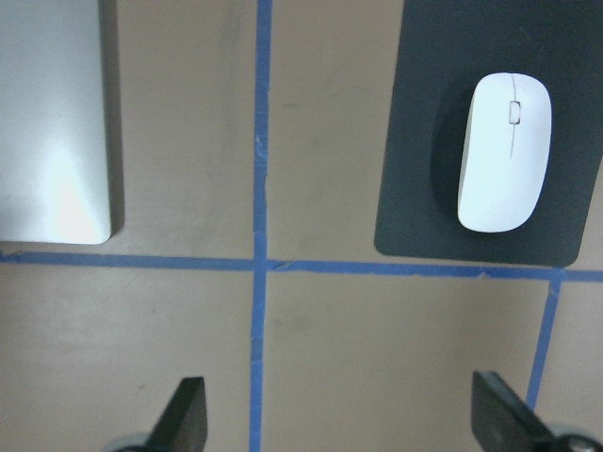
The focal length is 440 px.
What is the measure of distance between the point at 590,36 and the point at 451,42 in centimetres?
10.0

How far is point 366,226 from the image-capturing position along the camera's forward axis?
331mm

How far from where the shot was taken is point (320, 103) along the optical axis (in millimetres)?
306

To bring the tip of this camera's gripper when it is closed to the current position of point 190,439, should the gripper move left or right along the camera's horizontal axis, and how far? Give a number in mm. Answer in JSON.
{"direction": "left", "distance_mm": 45}

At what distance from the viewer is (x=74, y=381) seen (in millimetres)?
350

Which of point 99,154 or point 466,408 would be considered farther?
point 466,408

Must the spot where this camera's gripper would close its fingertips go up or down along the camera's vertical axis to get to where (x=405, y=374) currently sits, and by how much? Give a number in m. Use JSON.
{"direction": "down", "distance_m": 0.067}

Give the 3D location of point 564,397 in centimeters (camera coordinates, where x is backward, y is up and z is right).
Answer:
(-37.9, -15.3, 22.6)

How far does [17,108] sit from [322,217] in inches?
8.74

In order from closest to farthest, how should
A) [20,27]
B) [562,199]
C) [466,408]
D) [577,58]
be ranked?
[20,27]
[577,58]
[562,199]
[466,408]

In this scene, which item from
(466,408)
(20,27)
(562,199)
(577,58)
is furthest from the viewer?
(466,408)

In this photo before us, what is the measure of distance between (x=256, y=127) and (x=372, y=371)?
218 millimetres

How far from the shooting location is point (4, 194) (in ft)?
1.00

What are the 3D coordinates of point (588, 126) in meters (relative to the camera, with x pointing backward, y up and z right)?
(-0.321, 0.071, 0.208)

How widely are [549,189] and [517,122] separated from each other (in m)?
0.07

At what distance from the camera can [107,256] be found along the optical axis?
0.33 metres

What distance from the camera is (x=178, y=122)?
30.4cm

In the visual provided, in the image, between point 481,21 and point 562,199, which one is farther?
point 562,199

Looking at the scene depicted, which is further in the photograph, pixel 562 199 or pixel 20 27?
pixel 562 199

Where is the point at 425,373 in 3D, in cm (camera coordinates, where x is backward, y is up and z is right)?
(-36.5, -12.6, 9.9)

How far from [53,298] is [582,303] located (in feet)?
1.38

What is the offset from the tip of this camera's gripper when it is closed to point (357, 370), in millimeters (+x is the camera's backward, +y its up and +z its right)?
(-202, -62, 31)

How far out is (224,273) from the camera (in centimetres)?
33.4

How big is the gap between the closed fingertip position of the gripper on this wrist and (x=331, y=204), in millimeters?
181

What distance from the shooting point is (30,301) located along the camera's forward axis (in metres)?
0.33

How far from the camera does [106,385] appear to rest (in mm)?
352

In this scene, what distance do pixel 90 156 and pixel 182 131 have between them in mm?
65
